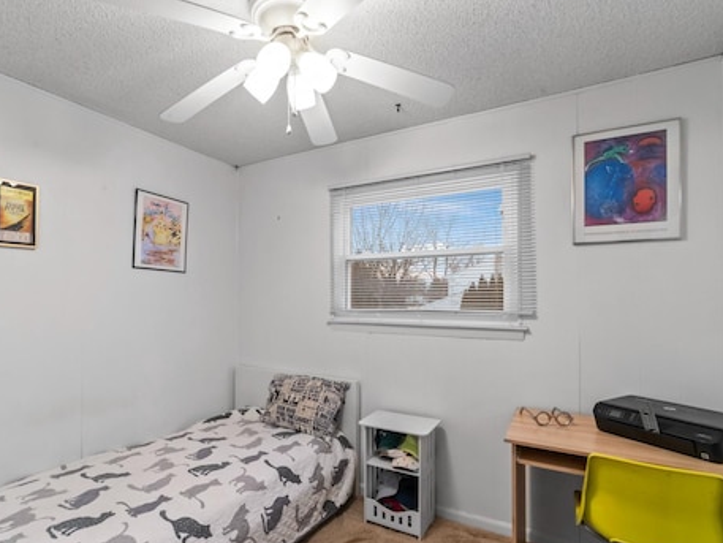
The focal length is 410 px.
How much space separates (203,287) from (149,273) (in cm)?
46

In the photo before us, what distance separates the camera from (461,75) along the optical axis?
6.99 ft

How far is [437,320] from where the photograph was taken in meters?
2.58

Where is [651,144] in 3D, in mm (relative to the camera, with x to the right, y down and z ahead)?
(1397, -609, 2132)

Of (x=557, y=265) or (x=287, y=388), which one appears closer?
(x=557, y=265)

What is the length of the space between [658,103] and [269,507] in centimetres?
274

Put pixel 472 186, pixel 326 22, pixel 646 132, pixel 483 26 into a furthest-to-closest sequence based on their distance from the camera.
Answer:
pixel 472 186
pixel 646 132
pixel 483 26
pixel 326 22

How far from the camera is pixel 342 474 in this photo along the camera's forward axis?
2.53m

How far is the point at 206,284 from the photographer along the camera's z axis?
306cm

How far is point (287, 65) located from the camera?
135cm

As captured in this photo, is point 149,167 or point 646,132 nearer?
point 646,132

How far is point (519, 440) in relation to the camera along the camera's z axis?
179 centimetres

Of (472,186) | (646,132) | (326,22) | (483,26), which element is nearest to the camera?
(326,22)

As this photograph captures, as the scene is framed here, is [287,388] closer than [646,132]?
No

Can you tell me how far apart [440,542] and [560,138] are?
229cm

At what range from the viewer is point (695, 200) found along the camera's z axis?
6.74 ft

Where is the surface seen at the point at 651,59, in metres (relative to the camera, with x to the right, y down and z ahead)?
(1.33, -0.97, 2.04)

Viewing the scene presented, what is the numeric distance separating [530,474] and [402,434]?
0.72 metres

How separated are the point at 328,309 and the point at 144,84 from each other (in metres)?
1.73

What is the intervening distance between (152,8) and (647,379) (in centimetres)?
254

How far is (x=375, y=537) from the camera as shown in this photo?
2239 millimetres

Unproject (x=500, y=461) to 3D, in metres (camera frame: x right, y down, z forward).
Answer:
(0.78, 1.09, 2.36)

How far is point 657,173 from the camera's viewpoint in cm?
212
